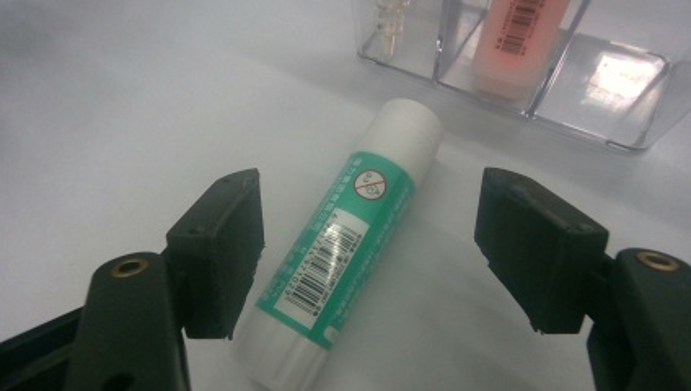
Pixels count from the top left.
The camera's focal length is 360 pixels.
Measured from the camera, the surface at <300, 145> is 14.8 centimetres away.
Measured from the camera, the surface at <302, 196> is 13.6 centimetres away.
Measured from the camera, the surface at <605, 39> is 16.1 centimetres away.
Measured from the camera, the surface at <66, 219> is 14.2 centimetres away.
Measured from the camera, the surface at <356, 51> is 17.3 centimetres away.
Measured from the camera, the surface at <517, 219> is 8.2 centimetres away.
